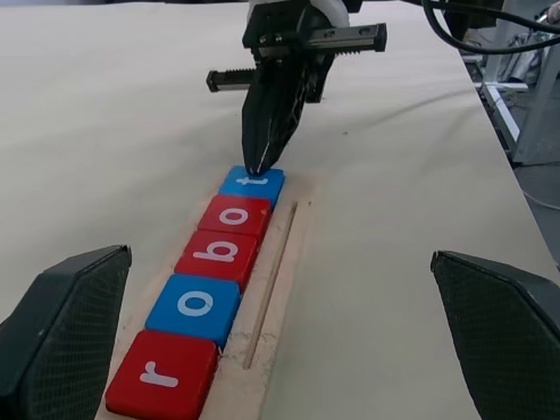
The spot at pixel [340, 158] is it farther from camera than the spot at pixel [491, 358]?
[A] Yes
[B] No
A
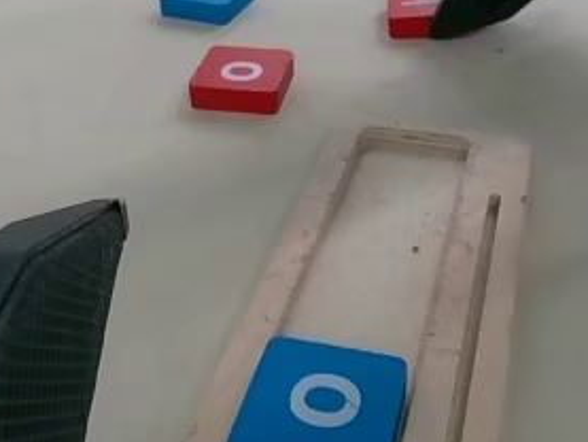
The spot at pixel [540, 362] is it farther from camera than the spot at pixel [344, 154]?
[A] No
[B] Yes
A
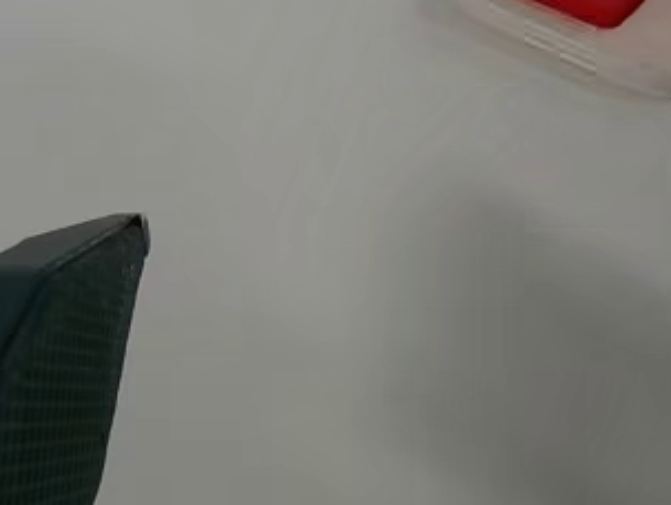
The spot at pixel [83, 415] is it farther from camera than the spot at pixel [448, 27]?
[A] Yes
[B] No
B
